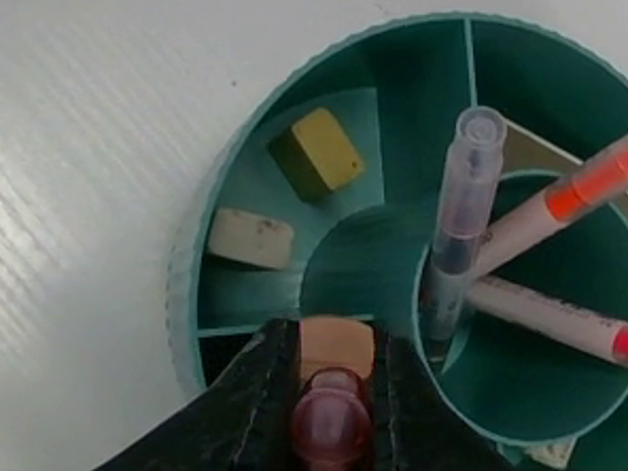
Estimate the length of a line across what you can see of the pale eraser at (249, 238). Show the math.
Real size ≈ 2.1 cm
Opposite edges: (210, 228), (292, 249)
Size in pixels = sqrt((292 - 210)^2 + (249 - 228)^2) = 85 px
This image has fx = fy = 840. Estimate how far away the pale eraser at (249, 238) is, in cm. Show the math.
Depth = focal length * real size / size in pixels = 840 * 2.1 / 85 = 20.8 cm
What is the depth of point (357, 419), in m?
0.119
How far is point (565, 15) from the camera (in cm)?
33.2
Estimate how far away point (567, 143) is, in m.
0.247
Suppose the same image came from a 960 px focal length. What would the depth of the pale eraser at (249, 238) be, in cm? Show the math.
Depth = focal length * real size / size in pixels = 960 * 2.1 / 85 = 23.7 cm
